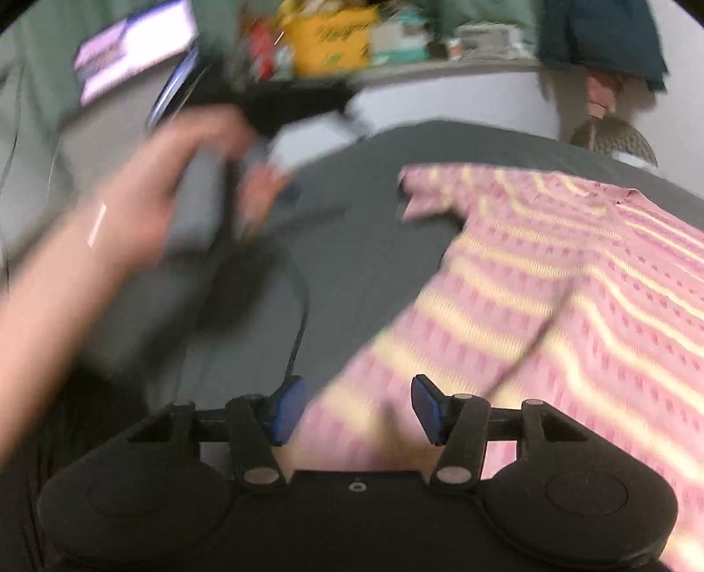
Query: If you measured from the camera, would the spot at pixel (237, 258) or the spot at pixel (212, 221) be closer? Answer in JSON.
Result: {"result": "spot at pixel (212, 221)"}
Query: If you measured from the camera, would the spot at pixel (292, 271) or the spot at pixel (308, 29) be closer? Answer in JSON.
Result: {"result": "spot at pixel (292, 271)"}
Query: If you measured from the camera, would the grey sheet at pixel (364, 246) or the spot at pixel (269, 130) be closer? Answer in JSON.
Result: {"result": "spot at pixel (269, 130)"}
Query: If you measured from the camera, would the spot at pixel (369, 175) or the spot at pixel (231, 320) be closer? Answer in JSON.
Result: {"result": "spot at pixel (231, 320)"}
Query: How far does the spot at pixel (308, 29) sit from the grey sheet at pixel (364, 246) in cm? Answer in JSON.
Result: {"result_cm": 89.4}
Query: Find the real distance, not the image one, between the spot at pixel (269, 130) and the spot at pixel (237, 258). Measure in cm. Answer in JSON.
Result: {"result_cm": 22.5}
